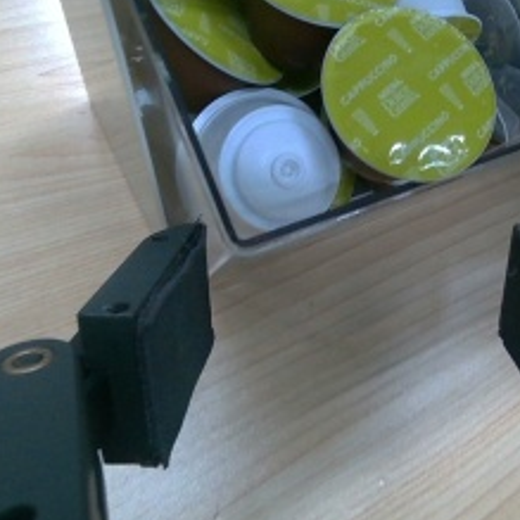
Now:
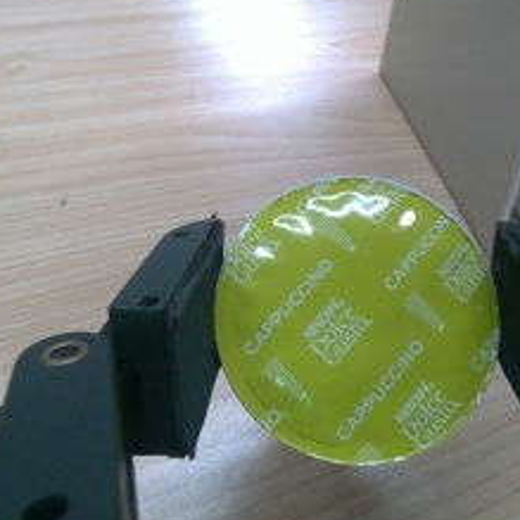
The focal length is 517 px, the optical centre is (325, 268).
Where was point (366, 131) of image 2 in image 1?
[66, 167]
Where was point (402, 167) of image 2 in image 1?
[100, 200]
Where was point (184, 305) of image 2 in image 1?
on the gripper
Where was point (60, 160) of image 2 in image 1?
out of view
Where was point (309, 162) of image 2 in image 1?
out of view
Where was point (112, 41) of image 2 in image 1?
out of view
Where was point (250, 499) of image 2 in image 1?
out of view
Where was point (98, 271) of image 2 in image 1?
out of view
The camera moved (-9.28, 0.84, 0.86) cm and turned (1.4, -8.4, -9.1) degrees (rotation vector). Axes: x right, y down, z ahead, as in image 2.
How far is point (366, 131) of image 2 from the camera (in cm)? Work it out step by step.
Match in image 1: (66, 167)
Lens distortion: small
Without the rotation = (66, 167) rotated by (-1.4, 8.4, 9.1) degrees = (172, 154)
Parallax in x = 172 - 366 = -194 px
Pixels from centre = 172 - 325 = -153 px
Depth = (focal length × move right - pixels from centre × move ahead) / parallax = (517 × (-9.28) - (-153) × 0.86) / (-194) = (-4797.76 - (-131.58)) / (-194) = -4666.18 / (-194) = 24.1 cm
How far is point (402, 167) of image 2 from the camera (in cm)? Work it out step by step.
Match in image 1: (100, 200)
Lens distortion: small
Without the rotation = (100, 200) rotated by (-1.4, 8.4, 9.1) degrees = (197, 189)
Parallax in x = 197 - 402 = -205 px
Pixels from centre = 197 - 325 = -128 px
Depth = (focal length × move right - pixels from centre × move ahead) / parallax = (517 × (-9.28) - (-128) × 0.86) / (-205) = (-4797.76 - (-110.08)) / (-205) = -4687.68 / (-205) = 22.9 cm
